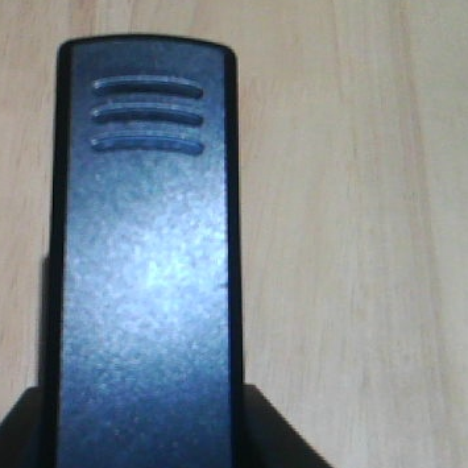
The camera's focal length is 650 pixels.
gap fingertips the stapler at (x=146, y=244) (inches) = 1.6
